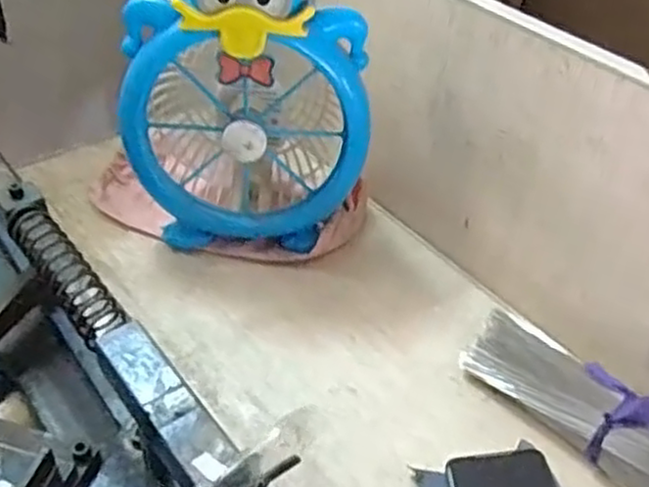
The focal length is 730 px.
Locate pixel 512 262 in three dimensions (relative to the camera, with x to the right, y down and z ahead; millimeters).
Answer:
(180, 18, 692)

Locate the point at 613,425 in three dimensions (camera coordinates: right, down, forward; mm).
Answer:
(223, 140, 555)

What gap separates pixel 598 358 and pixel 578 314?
0.042 m

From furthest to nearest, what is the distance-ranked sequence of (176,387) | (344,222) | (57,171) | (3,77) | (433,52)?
1. (3,77)
2. (57,171)
3. (344,222)
4. (433,52)
5. (176,387)

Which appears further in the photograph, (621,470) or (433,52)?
(433,52)

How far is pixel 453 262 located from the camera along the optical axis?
2.456 feet

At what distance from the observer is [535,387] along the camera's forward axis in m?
0.610

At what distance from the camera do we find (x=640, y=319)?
1.964ft

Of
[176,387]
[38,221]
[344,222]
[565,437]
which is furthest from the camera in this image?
[344,222]

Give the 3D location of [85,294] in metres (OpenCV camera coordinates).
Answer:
(-0.156, 0.033, 0.483)

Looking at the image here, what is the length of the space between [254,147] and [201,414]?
314 mm

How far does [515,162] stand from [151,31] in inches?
13.39

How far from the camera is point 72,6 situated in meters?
1.145

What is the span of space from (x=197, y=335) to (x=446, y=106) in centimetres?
31.6

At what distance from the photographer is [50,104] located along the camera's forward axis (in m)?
1.217

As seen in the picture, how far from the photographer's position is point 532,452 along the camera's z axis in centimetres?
55.8

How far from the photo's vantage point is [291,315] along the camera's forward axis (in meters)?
0.702

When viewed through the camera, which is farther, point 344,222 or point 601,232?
point 344,222

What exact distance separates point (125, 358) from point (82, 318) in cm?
5.4

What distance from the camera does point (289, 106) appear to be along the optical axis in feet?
2.572

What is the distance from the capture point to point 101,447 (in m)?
0.513

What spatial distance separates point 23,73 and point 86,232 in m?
0.490

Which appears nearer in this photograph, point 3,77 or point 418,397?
point 418,397
